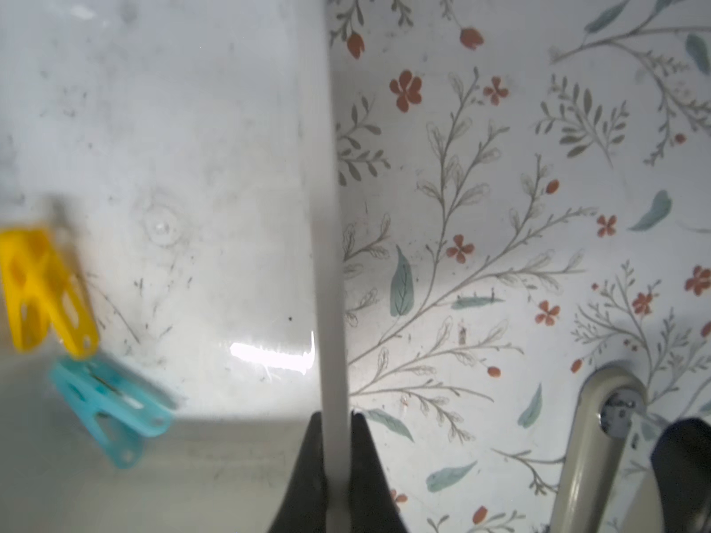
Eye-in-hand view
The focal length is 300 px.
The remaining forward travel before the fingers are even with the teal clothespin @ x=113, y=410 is 30 millimeters.
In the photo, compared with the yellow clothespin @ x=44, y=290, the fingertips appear lower.
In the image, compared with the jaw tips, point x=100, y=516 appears lower.
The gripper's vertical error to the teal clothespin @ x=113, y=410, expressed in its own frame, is 29 millimeters down.
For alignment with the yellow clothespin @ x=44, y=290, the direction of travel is left.
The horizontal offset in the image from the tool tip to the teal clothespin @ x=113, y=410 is 105 millimeters to the left.
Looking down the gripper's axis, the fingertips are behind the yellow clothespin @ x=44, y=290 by 35 millimeters.
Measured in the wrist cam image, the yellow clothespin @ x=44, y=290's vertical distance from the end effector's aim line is 27 millimeters up.
